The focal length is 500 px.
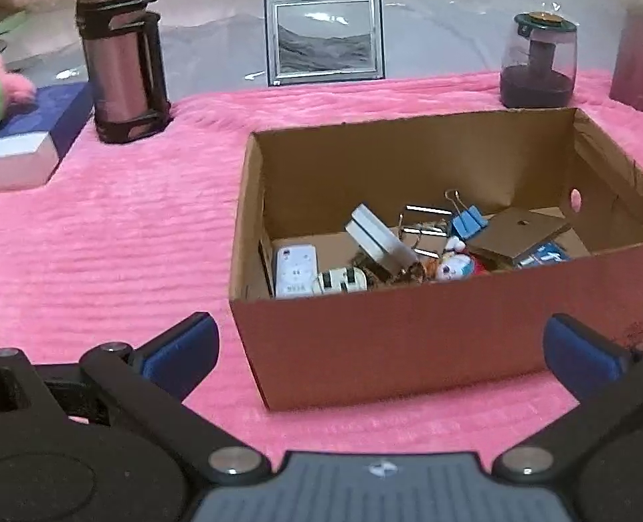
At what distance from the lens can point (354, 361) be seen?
0.334 metres

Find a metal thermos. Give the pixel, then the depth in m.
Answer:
(121, 50), 0.654 m

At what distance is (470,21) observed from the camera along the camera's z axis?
1.161 metres

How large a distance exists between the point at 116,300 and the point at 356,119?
16.98 inches

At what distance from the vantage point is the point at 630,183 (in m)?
0.370

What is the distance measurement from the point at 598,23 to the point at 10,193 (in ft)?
5.006

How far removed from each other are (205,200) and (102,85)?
0.290 meters

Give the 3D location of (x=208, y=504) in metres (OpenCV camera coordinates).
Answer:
(-0.015, 0.031, 0.057)

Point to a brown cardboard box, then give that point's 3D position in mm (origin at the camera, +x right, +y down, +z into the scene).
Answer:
(462,327), at (92, 46, 319)

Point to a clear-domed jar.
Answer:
(539, 60)

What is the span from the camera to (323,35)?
0.844 meters

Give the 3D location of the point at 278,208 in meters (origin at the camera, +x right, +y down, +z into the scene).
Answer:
(-0.044, -0.053, 0.502)

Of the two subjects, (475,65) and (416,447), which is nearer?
(416,447)

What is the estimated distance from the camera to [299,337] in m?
0.313

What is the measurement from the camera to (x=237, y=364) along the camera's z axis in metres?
0.412

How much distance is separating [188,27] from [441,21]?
68.5cm

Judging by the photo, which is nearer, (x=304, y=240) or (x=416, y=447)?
(x=416, y=447)

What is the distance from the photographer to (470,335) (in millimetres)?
326

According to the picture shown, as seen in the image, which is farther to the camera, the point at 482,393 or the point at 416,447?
the point at 482,393

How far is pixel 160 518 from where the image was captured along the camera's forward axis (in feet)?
0.175
